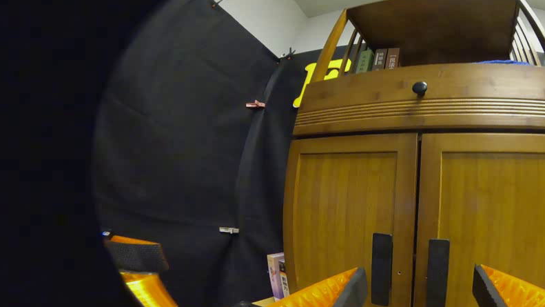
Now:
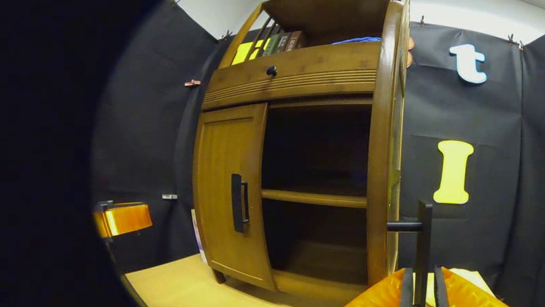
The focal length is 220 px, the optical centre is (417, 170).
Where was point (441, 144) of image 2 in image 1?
out of view
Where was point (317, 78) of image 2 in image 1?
[494, 105]
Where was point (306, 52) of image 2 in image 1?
[460, 70]
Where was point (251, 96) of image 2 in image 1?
[388, 122]
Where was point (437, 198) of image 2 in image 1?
out of view
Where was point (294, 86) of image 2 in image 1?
[458, 113]
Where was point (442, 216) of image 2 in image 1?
out of view
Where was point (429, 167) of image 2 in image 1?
hidden
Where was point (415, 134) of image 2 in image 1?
hidden
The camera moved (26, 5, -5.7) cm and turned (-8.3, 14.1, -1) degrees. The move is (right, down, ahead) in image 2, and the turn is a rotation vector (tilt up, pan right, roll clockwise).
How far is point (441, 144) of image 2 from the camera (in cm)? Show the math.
Match in image 1: out of view, so can't triangulate
Estimated depth ≈ 103.9 cm
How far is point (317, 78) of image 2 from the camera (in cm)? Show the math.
Match in image 1: (494, 105)
Lens distortion: too large to triangulate
Estimated depth ≈ 39.9 cm
